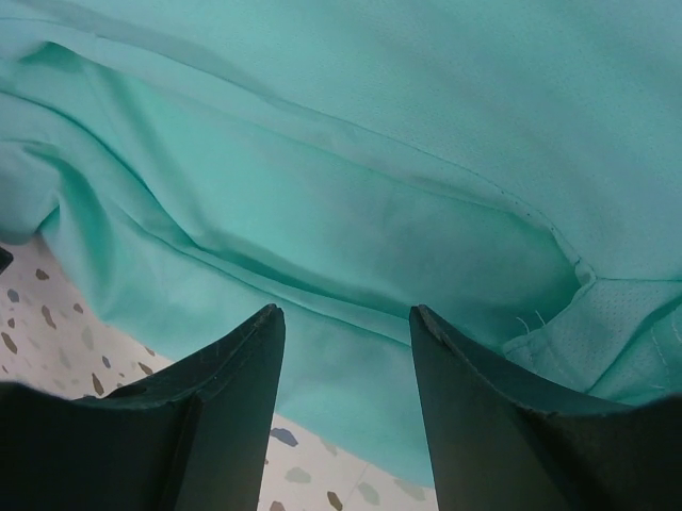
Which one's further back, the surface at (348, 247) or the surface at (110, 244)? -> surface at (110, 244)
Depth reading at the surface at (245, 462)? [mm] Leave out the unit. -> 95
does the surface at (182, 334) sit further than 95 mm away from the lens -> yes
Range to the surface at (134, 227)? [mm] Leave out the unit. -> 210
